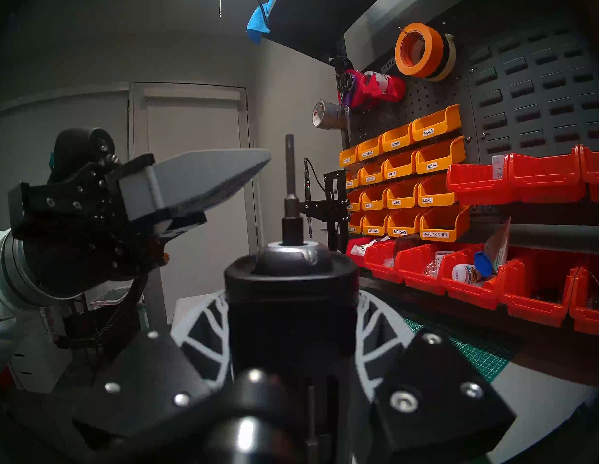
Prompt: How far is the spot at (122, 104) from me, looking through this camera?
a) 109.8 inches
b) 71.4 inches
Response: b

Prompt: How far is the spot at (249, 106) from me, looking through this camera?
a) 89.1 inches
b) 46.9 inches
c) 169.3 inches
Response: a

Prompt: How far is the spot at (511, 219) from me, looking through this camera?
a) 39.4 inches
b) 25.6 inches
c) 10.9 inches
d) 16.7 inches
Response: d

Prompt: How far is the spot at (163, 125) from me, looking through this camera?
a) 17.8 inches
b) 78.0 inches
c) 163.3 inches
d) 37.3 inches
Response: b

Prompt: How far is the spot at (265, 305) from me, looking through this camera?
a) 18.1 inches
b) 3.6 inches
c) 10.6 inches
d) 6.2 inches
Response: b

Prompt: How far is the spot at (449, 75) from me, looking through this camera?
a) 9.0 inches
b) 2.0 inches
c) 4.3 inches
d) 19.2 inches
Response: d

